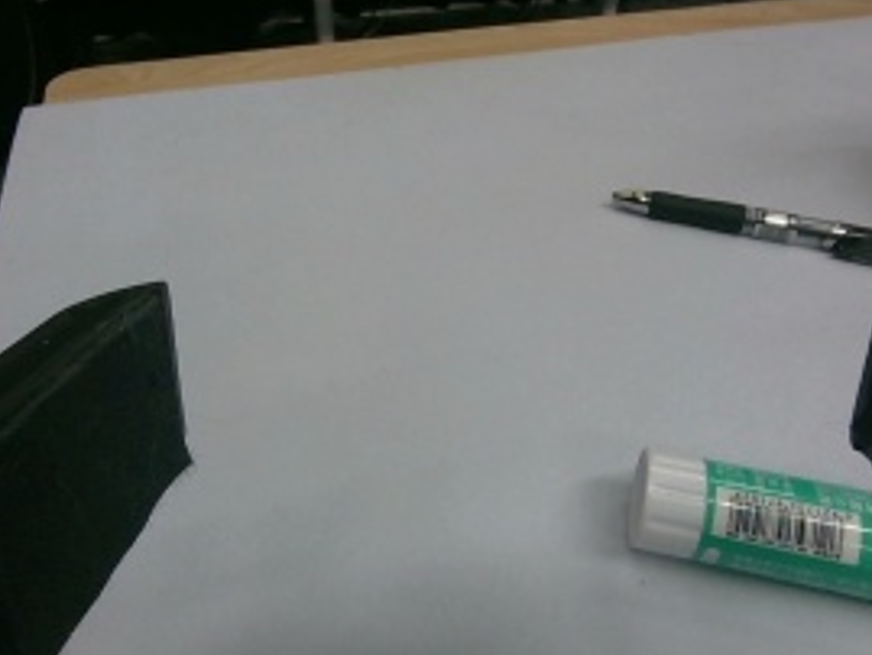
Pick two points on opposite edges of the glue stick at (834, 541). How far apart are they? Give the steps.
Physical size ≈ 2.4 cm
Edge pixels: (824, 588), (847, 487)
Size in pixels = √((847 - 824)² + (588 - 487)²) = 104 px
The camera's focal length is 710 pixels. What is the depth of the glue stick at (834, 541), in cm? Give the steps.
Depth = focal length · physical size / size in pixels = 710 · 2.4 / 104 = 16.4 cm
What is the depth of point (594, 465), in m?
0.20
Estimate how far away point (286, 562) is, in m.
0.18
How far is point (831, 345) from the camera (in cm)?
24.3
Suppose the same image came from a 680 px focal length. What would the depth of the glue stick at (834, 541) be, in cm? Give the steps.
Depth = focal length · physical size / size in pixels = 680 · 2.4 / 104 = 15.7 cm
